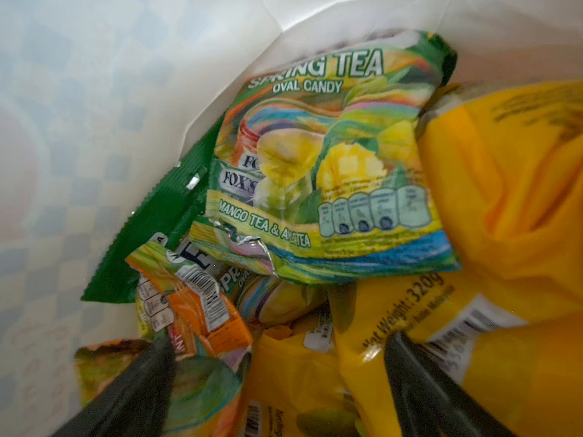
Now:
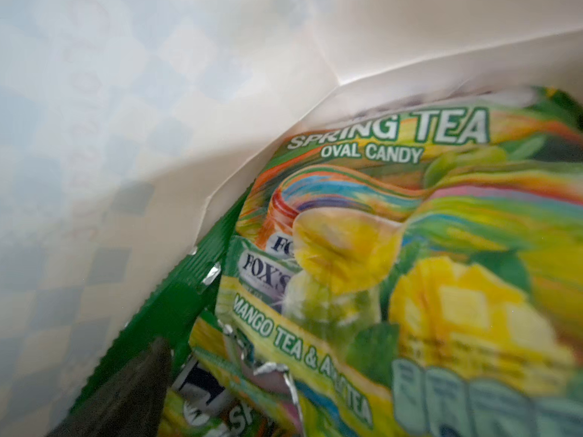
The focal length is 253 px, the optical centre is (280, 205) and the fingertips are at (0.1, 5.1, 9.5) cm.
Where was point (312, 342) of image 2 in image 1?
[275, 221]
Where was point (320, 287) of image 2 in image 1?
[278, 187]
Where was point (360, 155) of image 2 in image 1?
[300, 89]
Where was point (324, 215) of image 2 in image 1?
[277, 135]
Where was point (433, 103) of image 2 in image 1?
[352, 46]
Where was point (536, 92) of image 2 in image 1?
[419, 35]
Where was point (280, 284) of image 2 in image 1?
[250, 188]
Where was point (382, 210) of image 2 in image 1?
[316, 127]
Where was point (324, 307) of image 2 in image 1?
[281, 199]
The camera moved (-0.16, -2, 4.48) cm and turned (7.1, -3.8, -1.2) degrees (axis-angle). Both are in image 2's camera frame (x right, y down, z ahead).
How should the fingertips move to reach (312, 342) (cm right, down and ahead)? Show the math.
Same point in image 1: (275, 221)
Lens distortion: small, but non-square pixels can throw off triangulation
Depth ≈ 7.9 cm
Right of the camera ≈ 1.0 cm
Down from the camera ≈ 4.0 cm
Offset = (right, down, depth) - fingertips = (1.0, 4.0, 7.9) - (0.1, 5.1, 9.5) = (0.9, -1.1, -1.6) cm
Is that point where the fingertips would close? maybe
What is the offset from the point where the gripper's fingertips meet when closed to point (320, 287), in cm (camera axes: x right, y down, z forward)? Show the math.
Same point in image 1: (278, 187)
Lens distortion: small, but non-square pixels can throw off triangulation
Depth ≈ 8.3 cm
Right of the camera ≈ 1.3 cm
Down from the camera ≈ 2.5 cm
Offset = (right, down, depth) - fingertips = (1.3, 2.5, 8.3) - (0.1, 5.1, 9.5) = (1.2, -2.6, -1.2) cm
Is that point where the fingertips would close? no
